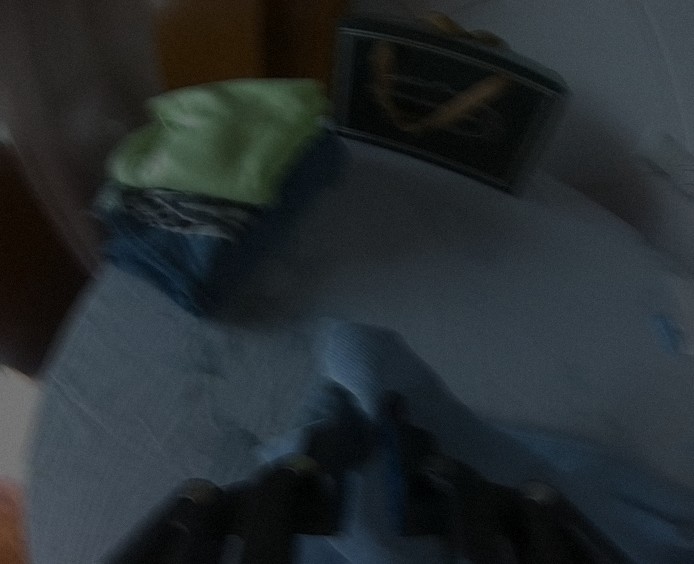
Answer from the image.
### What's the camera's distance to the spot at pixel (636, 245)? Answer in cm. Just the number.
39.4

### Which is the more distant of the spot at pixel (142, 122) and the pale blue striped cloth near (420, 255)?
spot at pixel (142, 122)

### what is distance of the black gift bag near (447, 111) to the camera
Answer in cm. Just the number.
34.3

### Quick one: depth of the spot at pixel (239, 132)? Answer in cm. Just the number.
24.5

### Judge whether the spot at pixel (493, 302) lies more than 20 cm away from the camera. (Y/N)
Y.

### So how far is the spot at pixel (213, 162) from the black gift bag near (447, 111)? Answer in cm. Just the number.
27.0

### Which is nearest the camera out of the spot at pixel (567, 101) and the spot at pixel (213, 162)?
spot at pixel (213, 162)

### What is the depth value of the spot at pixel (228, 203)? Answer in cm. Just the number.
25.9

